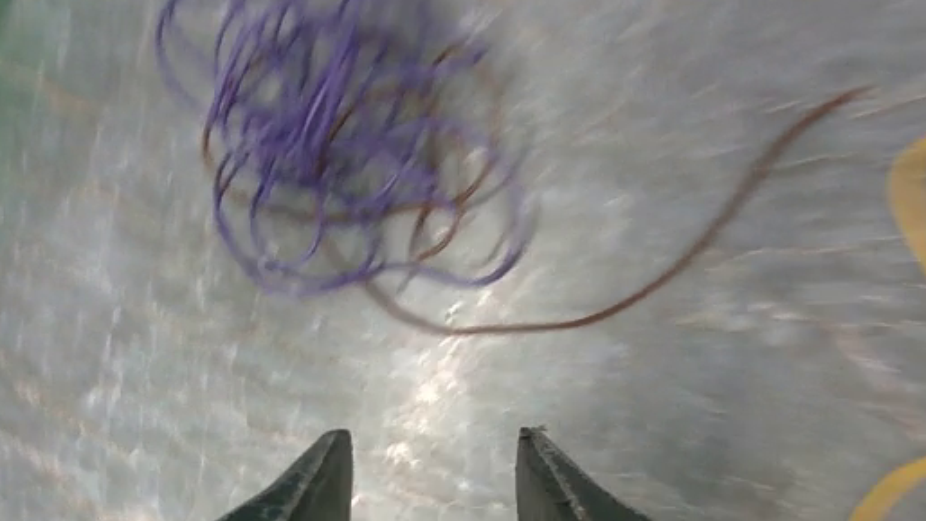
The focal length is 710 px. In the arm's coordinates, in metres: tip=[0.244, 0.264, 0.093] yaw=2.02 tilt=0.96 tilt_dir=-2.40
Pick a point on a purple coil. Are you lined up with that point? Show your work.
Purple coil: pixel (330, 63)
Going straight down, the gripper lands at: (526, 424)
Gap right in the image ≈ -0.068 m
Gap up in the image ≈ 0.125 m
Image right, in the arm's axes = (cos(yaw), sin(yaw)) = (cos(2.02), sin(2.02)) = (-0.434, 0.901)
Image up, in the arm's axes = (-sin(yaw), cos(yaw)) = (-0.901, -0.434)
Move = gap right * image right + gap up * image up = -0.068 * (-0.434, 0.901) + 0.125 * (-0.901, -0.434) = (-0.083, -0.116) m
New position = tip + move = (0.244, 0.264) + (-0.083, -0.116) = (0.161, 0.148) m
Length of the move = sqrt((-0.083)^2 + (-0.116)^2) = 0.143 m
Lined up (within 0.02 m)? 0.143 >= 0.02, so no
